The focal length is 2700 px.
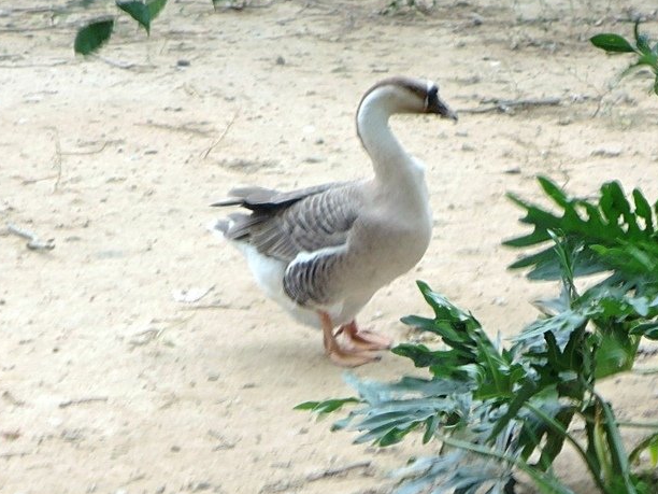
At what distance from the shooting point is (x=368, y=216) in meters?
8.90

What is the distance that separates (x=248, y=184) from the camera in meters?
11.8

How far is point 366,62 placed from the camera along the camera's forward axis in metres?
14.8

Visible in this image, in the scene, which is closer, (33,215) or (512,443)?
(512,443)

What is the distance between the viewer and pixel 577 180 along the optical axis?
37.8ft

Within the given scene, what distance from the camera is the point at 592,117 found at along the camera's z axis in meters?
13.0

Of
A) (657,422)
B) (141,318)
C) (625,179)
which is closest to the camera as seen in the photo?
(657,422)

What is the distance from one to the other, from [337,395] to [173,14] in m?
8.81

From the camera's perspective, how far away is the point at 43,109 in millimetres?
13535

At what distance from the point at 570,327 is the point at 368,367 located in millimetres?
2877

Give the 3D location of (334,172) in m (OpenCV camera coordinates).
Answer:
(0.03, -0.33, 11.95)

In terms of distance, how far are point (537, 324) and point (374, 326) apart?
3166 mm

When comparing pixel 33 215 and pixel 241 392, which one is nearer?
pixel 241 392

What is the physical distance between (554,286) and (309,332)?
0.91m

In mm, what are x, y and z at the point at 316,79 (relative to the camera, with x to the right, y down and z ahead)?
(-66, -895, 14376)

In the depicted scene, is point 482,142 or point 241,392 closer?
point 241,392

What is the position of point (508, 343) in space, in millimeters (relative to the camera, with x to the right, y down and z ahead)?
(565, 305, 8501)

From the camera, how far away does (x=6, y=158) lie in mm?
12363

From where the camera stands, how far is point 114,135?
507 inches

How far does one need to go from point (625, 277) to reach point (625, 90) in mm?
7087

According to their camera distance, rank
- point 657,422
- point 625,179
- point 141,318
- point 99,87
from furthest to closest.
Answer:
1. point 99,87
2. point 625,179
3. point 141,318
4. point 657,422

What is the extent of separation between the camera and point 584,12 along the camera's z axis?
16.4m

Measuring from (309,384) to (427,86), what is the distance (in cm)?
120
